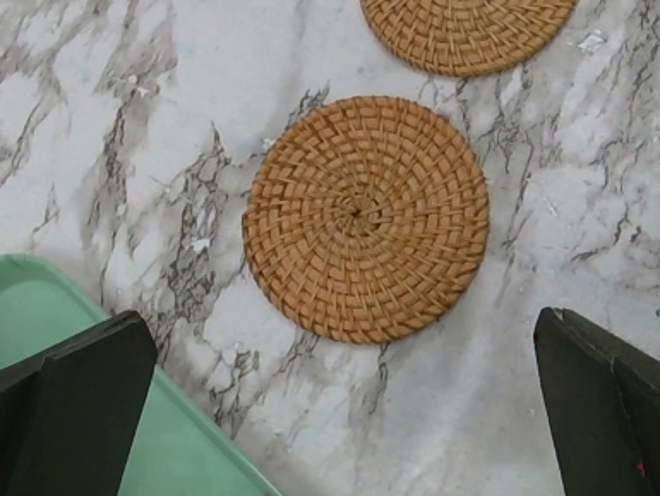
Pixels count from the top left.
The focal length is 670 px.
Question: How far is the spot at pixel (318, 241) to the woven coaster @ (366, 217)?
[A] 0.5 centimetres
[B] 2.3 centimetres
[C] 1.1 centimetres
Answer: [B] 2.3 centimetres

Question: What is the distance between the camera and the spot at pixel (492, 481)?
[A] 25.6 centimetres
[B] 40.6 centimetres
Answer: [A] 25.6 centimetres

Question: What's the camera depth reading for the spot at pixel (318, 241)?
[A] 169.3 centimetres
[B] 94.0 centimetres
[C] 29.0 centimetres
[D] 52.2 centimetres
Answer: [C] 29.0 centimetres

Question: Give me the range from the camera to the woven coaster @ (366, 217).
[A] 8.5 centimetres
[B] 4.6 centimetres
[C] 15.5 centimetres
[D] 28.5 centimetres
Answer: [D] 28.5 centimetres

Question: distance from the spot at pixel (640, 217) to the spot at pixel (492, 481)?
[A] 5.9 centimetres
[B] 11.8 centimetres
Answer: [B] 11.8 centimetres

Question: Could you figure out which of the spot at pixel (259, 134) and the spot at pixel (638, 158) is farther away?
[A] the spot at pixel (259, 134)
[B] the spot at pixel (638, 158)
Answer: [A] the spot at pixel (259, 134)

